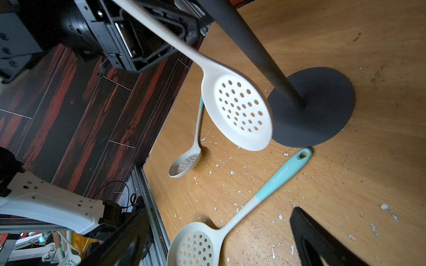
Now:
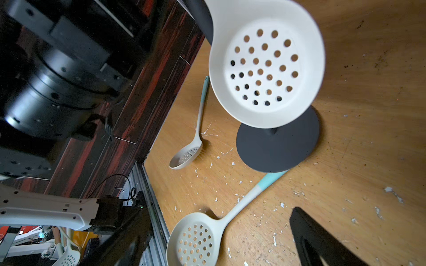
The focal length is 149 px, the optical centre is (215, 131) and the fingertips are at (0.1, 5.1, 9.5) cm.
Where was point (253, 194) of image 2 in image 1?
[252, 205]
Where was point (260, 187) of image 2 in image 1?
[258, 197]
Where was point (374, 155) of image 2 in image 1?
[370, 172]
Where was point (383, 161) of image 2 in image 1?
[379, 178]
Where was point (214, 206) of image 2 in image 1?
[214, 215]
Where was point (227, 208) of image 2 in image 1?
[226, 217]
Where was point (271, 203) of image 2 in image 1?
[270, 215]
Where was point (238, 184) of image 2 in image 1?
[237, 194]
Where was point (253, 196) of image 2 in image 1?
[252, 207]
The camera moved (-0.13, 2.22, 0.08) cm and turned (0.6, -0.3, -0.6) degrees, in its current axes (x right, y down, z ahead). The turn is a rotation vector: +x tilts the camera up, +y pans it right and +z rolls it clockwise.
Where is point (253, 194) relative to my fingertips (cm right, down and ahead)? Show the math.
Same point in image 1: (252, 205)
Lens distortion: small
Corrected for the turn = (252, 205) rotated by (-0.6, 0.3, 0.6) degrees = (252, 207)
Disparity in y = 207 − 194 = 13 px
Pixels from centre = 207 − 131 = 76 px
Depth = (focal length × move down − pixels from centre × move ahead) ÷ disparity = (149 × 2.22 − 76 × 0.08) ÷ 13 = (330.78 − 6.08) ÷ 13 = 324.7 ÷ 13 = 25.0 cm
Right of the camera ≈ 6.4 cm
Down from the camera ≈ 9.8 cm
From the fingertips = (right, down, depth) − fingertips = (6.4, 9.8, 25.0) − (0.1, 5.1, 9.5) = (6.3, 4.7, 15.5) cm
Between the fingers? no
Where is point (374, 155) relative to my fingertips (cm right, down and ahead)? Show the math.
Same point in image 1: (370, 172)
Lens distortion: small, but non-square pixels can throw off triangulation
Estimated depth ≈ 17.4 cm
Right of the camera ≈ 18.6 cm
Down from the camera ≈ 2.6 cm
From the fingertips = (right, down, depth) − fingertips = (18.6, 2.6, 17.4) − (0.1, 5.1, 9.5) = (18.5, -2.5, 7.9) cm
Between the fingers? no
